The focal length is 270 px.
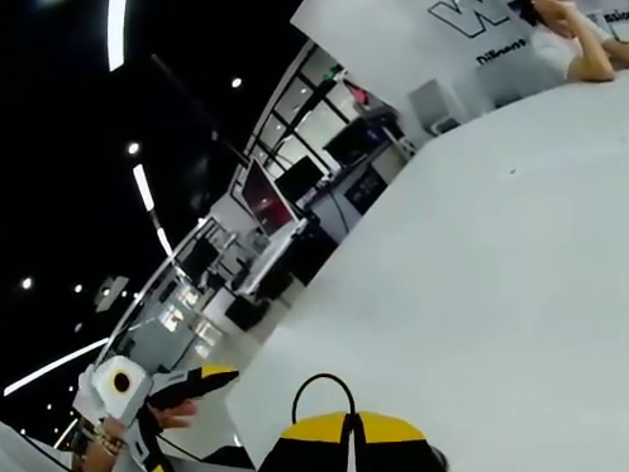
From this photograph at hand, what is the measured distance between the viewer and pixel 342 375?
0.296 meters

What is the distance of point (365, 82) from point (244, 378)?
8.154 ft

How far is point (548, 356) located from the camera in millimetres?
123

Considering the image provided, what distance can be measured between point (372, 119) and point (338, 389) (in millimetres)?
2395

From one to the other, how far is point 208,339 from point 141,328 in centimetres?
159.5

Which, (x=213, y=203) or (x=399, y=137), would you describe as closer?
(x=399, y=137)

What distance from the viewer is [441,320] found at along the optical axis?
0.810ft

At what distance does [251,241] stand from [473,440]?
5288mm

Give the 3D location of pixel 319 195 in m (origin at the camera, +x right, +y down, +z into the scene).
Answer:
(0.039, -0.358, 2.353)

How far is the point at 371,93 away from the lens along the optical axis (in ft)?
7.246

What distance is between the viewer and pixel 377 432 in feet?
0.234

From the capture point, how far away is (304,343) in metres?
0.444

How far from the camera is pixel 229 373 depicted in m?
0.266

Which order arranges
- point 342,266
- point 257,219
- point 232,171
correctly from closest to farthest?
point 342,266 → point 257,219 → point 232,171

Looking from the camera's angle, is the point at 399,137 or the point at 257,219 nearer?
the point at 257,219

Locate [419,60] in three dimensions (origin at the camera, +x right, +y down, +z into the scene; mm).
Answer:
(765, -1485, 1723)

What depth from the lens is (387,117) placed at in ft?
7.264

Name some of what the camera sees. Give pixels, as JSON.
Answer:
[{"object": "pinched ring", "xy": [323, 396]}, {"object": "seated person", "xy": [553, 13]}]
